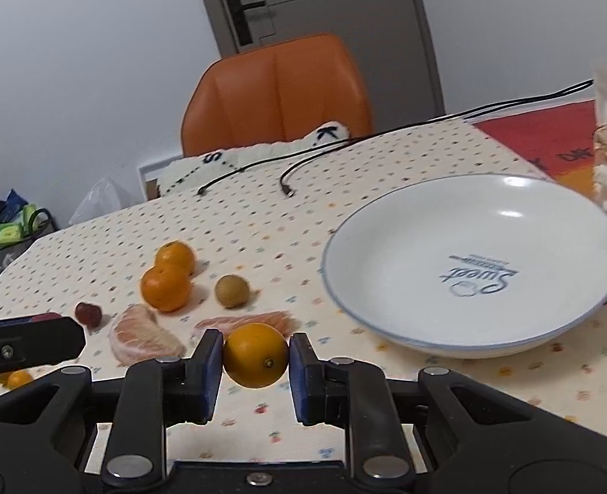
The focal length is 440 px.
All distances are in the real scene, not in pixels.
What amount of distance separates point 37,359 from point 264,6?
1.765m

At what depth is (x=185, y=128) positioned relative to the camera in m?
1.032

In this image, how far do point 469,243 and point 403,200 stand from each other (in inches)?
2.65

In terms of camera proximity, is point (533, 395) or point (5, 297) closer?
point (533, 395)

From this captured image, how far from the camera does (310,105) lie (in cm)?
98.0

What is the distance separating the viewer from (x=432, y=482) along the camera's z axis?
54 mm

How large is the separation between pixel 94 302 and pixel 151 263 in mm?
77

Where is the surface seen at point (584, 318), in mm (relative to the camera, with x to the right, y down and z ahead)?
(144, 37, 188)

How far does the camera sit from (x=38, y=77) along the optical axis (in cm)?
157.6

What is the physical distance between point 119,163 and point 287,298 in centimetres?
172.9

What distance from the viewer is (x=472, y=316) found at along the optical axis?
0.263m

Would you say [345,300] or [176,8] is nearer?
[345,300]

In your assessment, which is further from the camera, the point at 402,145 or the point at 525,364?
the point at 402,145

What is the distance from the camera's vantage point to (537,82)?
106.6 cm

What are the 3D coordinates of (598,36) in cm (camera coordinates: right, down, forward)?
(68.2, -46.0, 73.6)

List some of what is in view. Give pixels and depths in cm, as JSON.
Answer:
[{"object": "white plate", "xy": [474, 259], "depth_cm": 31.4}, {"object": "brown round fruit", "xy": [232, 289], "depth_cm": 33.9}, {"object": "small orange fruit", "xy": [256, 355], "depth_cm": 12.7}]

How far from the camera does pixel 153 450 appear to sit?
60mm

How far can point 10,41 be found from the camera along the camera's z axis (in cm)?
147.2
